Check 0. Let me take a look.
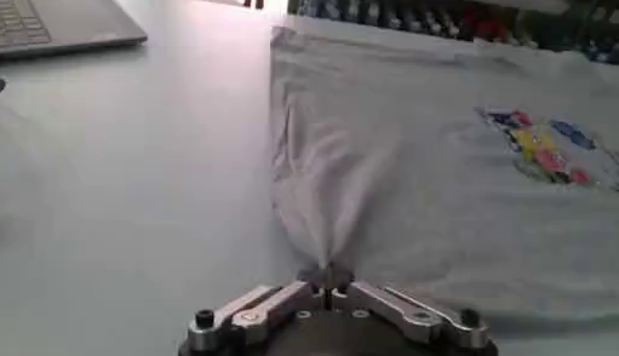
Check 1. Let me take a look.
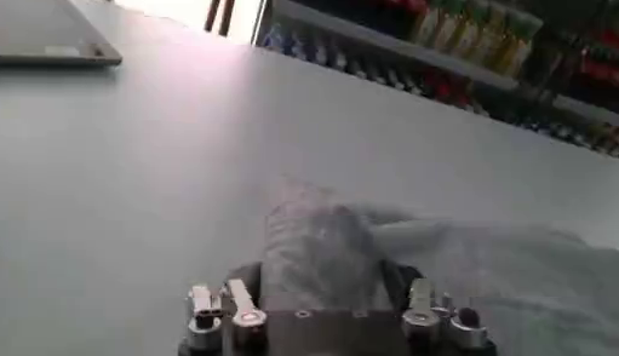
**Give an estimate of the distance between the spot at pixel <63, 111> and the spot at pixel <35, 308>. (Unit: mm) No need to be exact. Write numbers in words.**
one hundred seventy-two millimetres

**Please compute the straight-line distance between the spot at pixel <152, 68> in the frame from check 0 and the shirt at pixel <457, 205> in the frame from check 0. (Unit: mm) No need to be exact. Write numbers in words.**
three hundred sixty millimetres

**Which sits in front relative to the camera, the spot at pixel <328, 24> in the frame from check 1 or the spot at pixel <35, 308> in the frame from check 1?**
the spot at pixel <35, 308> in the frame from check 1

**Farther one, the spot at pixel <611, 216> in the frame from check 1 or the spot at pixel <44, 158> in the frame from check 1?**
the spot at pixel <611, 216> in the frame from check 1

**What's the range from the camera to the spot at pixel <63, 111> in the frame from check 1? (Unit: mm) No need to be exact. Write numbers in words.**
two hundred eighty-nine millimetres

